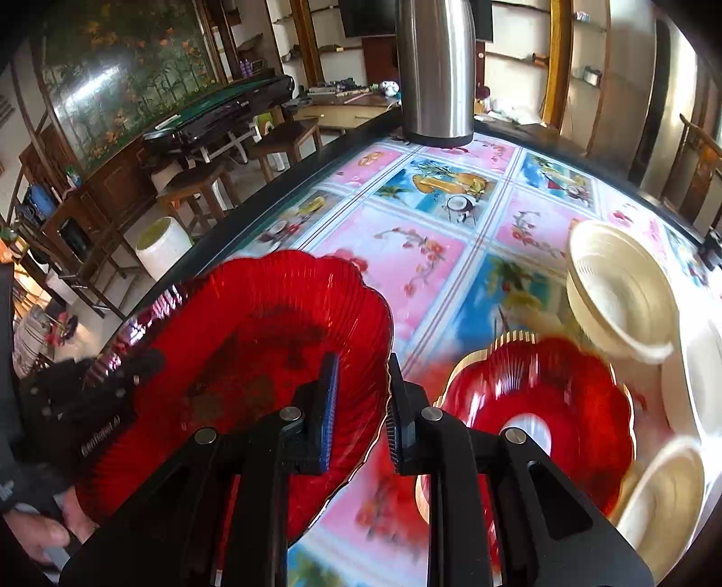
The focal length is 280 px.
the smaller red plate at (537, 425) range from camera (millimeters): 143
depth to the steel thermos at (436, 68) (millimeters): 286
range to the desk at (406, 253) (millimeters): 250
point (138, 286) camera range (millimeters): 1326
point (591, 313) depth estimate (millimeters): 134
range to point (533, 313) (millimeters): 195
point (196, 341) camera distance (millimeters): 172
